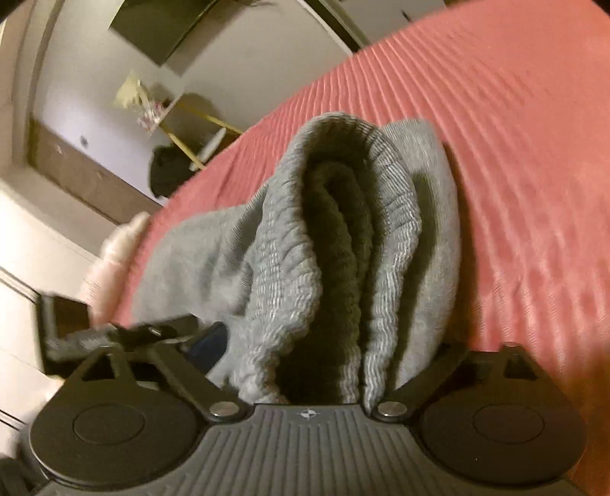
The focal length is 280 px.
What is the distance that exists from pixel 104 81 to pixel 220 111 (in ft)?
3.733

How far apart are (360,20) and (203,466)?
59.01 inches

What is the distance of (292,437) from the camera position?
0.051m

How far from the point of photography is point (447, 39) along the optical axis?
29.3 cm

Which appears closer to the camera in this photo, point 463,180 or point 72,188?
point 463,180

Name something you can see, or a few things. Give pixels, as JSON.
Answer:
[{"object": "waistband", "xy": [343, 244]}]

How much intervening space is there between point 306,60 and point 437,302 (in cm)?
188.4

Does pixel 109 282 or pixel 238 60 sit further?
pixel 238 60

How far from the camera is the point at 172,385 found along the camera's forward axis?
67 millimetres

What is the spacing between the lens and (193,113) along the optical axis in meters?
1.770

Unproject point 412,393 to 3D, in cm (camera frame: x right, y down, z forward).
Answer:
(2.6, 3.3, 6.4)

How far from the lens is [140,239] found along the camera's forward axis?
28.55 inches

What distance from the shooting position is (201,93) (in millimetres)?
1710

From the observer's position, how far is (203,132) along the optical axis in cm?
197.8

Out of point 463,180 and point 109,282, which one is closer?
point 463,180

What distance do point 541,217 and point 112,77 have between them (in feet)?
8.702

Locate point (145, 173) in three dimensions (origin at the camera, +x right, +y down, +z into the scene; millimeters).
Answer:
(-1670, -904, 2448)

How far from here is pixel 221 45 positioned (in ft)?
4.619
